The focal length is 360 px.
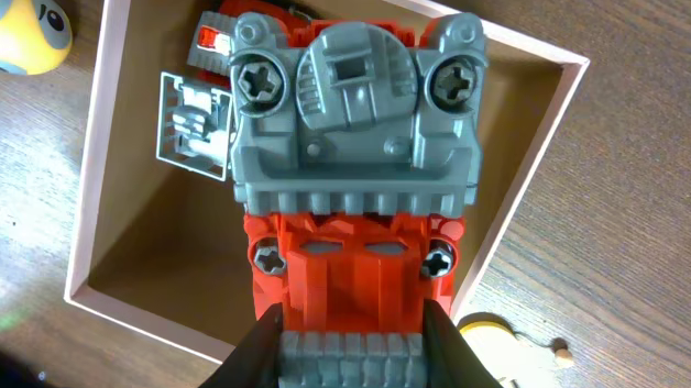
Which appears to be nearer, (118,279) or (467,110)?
(467,110)

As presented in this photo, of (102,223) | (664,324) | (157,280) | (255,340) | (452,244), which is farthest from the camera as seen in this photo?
(664,324)

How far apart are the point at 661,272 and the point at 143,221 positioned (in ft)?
1.133

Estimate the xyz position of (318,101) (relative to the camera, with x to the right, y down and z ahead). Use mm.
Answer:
(-6, -21, 82)

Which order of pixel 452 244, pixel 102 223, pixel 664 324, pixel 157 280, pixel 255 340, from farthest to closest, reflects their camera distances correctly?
pixel 664 324 > pixel 157 280 > pixel 102 223 > pixel 452 244 > pixel 255 340

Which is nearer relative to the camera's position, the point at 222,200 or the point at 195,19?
the point at 195,19

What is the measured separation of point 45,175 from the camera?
0.283 meters

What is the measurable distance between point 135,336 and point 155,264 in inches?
4.91

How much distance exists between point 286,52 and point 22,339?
0.411 metres

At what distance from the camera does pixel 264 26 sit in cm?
8.2

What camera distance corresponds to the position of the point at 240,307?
229 mm

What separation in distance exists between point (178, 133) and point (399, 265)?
13.9 centimetres

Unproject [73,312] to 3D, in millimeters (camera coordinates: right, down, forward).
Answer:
(-242, 106, 311)

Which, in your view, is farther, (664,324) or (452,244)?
(664,324)

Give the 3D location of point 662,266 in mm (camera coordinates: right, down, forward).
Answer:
(215, 49, 243)

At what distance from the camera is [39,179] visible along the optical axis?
28.4 centimetres

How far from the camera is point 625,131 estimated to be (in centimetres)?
22.7

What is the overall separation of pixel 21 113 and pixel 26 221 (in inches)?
3.56

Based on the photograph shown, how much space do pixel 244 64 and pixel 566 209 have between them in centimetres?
23.8

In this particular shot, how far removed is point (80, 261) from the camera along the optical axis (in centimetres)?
17.9

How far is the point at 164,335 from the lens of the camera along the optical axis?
0.596ft

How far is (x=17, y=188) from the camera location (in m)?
0.289

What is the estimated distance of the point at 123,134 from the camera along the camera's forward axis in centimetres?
17.5
